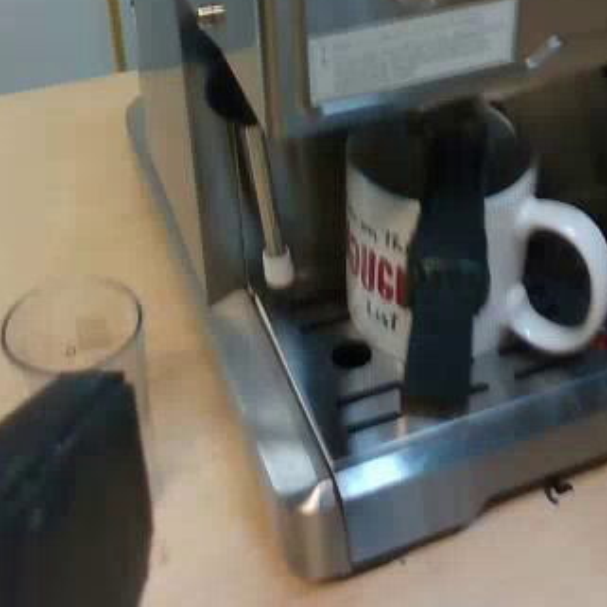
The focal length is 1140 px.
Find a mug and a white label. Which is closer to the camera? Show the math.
Mug: at (386, 152), depth: about 47.1 cm
White label: at (411, 50), depth: about 35.4 cm
Compare the depths: 35.4 < 47.1
Closer: white label
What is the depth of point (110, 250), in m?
0.631
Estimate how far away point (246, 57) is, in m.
0.359
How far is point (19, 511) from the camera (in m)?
0.089
